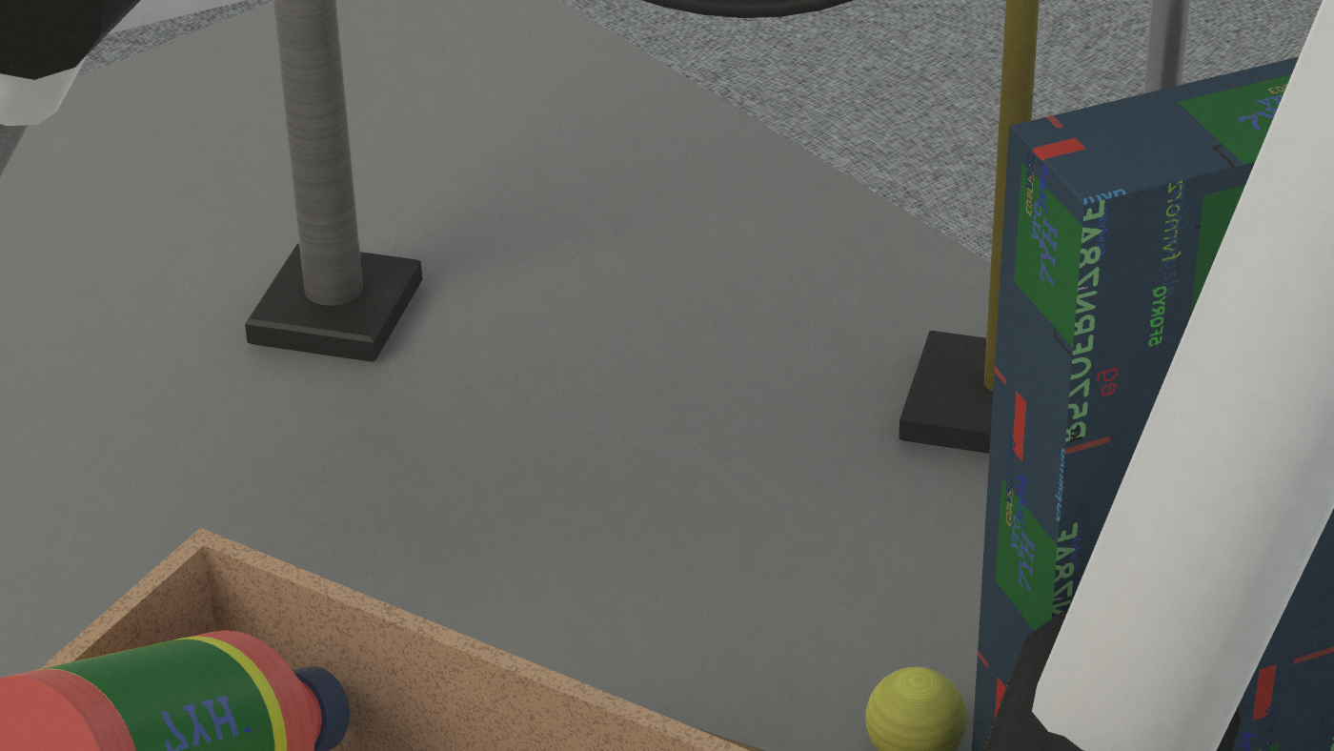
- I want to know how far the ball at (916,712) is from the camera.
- The ball at (916,712) lies at roughly 116 centimeters from the camera.
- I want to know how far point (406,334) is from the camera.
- Point (406,334) lies at roughly 142 centimeters from the camera.
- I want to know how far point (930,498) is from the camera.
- Point (930,498) lies at roughly 132 centimeters from the camera.
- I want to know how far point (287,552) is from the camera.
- Point (287,552) lies at roughly 130 centimeters from the camera.
